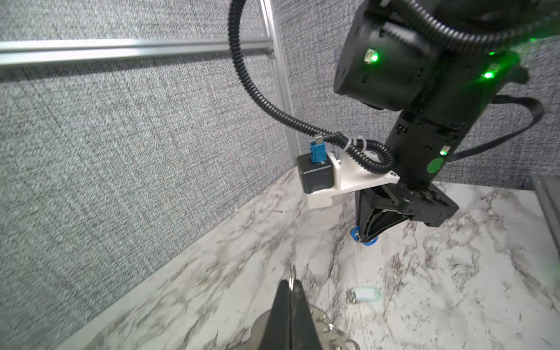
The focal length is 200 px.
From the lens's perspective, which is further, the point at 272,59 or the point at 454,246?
the point at 272,59

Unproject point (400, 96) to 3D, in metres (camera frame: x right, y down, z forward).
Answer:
(0.090, -0.062, 0.156)

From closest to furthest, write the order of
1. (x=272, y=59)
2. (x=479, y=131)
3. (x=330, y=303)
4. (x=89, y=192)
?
(x=330, y=303)
(x=89, y=192)
(x=479, y=131)
(x=272, y=59)

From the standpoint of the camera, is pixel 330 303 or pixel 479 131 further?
pixel 479 131

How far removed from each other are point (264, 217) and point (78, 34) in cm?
55.3

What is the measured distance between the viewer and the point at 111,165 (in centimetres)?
45.3

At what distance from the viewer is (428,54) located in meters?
0.14

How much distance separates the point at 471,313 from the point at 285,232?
14.39 inches

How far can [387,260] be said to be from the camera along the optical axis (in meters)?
0.38

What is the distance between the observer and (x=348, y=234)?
18.15 inches

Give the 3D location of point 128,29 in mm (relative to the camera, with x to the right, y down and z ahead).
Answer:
(-362, -318, 441)

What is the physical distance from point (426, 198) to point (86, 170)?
0.62m

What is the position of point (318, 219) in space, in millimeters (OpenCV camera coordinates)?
(84, 102, 533)

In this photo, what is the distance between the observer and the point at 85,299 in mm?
436

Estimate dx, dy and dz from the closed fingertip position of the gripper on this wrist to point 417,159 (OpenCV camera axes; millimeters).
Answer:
(120, -68, 86)

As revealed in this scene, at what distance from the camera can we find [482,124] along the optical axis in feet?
1.67

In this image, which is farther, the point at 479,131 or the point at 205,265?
the point at 479,131

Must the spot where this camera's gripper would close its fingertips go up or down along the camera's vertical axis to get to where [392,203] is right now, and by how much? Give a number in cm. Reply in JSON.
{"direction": "up", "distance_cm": 2.8}

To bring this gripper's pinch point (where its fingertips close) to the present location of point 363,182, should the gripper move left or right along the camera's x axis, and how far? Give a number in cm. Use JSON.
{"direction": "right", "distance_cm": 7.3}

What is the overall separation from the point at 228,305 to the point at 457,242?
45.9cm

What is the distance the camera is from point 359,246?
42.5 cm

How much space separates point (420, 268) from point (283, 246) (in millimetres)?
279

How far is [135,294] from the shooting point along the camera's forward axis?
45.2 centimetres

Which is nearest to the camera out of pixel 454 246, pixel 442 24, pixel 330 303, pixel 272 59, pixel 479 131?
pixel 442 24

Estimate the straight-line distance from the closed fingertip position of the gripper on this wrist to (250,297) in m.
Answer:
0.34

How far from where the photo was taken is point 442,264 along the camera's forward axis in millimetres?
351

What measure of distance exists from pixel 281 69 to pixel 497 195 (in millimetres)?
756
